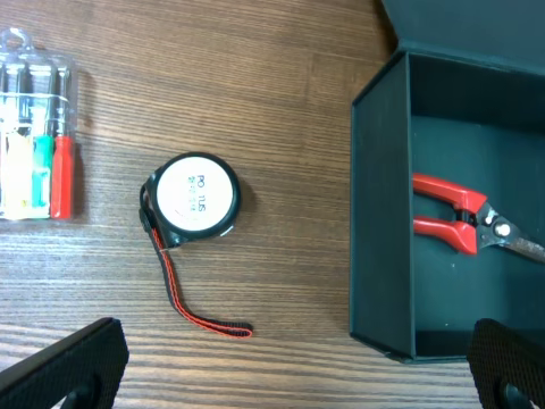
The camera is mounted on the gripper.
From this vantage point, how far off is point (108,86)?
Somewhere near 26.2 centimetres.

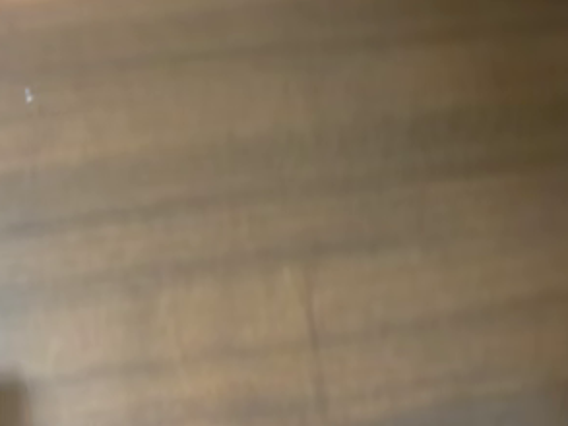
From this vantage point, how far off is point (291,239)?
Somewhere near 41.7 centimetres.

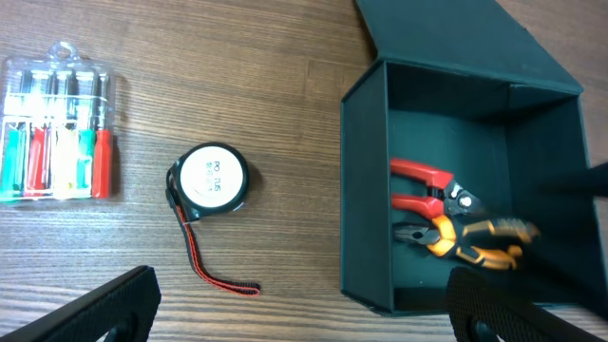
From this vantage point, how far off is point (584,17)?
Somewhere near 41.9 centimetres.

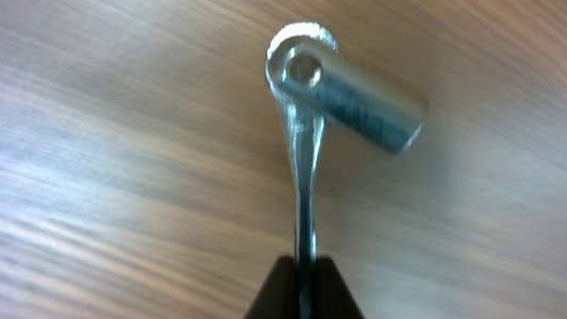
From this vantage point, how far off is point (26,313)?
Somewhere near 12.5 centimetres.

